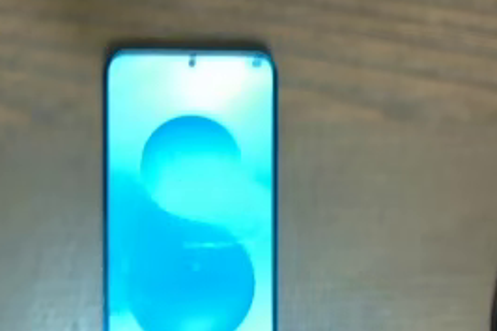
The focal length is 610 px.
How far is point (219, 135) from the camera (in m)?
0.266
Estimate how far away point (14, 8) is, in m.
0.261
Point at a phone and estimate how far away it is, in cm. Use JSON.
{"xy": [189, 98], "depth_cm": 26.5}
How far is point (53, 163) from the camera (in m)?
0.264
